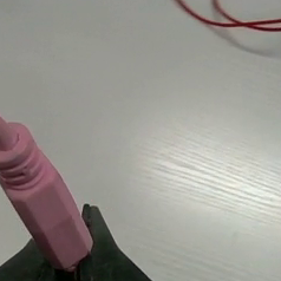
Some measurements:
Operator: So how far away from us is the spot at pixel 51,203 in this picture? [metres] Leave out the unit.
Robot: 0.093
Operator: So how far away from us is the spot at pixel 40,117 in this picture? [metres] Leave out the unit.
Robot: 0.378
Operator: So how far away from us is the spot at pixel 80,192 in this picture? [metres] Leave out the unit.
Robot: 0.363
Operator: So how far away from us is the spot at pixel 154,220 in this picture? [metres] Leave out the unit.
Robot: 0.360
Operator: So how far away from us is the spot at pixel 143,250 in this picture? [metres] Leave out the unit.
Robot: 0.353
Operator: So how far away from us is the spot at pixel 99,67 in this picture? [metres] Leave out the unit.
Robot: 0.393
